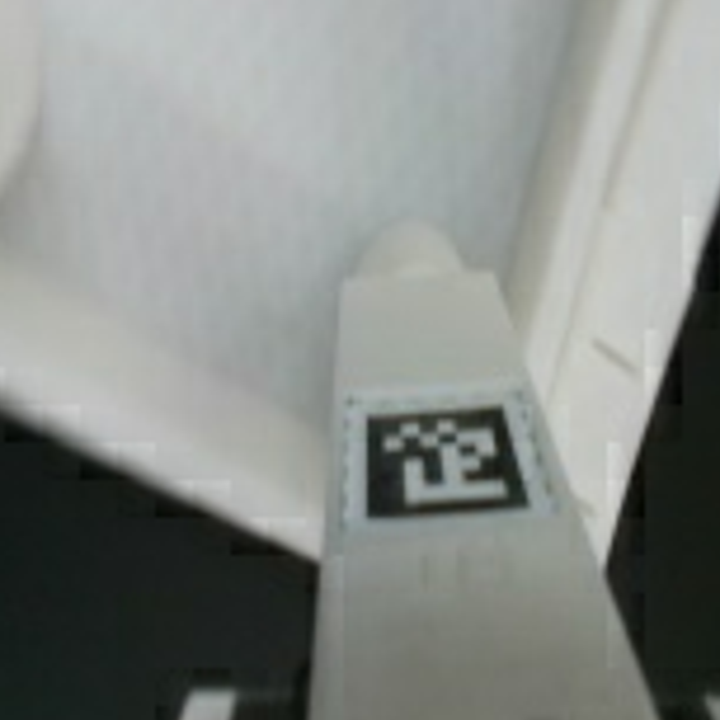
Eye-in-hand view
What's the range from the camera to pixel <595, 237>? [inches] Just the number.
6.0
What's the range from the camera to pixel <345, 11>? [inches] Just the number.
6.5
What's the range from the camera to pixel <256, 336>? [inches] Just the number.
7.0
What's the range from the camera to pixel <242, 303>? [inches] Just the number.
7.0
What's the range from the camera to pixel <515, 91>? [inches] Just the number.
6.7
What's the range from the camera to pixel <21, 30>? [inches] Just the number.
6.2
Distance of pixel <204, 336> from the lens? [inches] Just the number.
7.0
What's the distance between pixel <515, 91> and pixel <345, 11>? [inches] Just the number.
1.6
